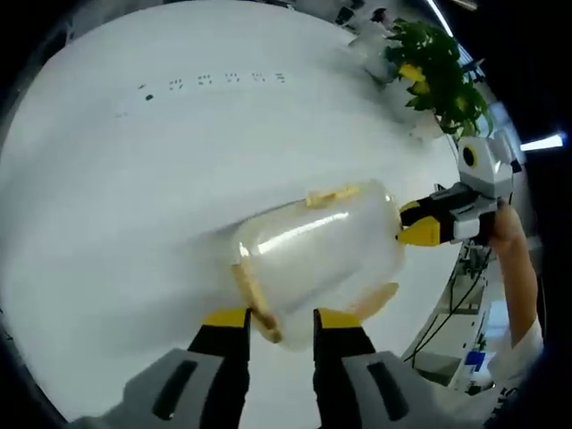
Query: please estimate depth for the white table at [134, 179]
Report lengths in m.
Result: It's roughly 0.151m from the lens.
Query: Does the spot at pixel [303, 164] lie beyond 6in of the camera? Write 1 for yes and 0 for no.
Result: 1
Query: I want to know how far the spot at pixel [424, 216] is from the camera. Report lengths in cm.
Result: Close to 18.7cm.
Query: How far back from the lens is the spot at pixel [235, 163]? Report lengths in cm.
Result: 19.9cm, roughly.
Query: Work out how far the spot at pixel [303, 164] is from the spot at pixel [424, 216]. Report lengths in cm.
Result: approx 17.2cm
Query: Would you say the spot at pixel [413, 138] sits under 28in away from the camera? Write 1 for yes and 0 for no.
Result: 1
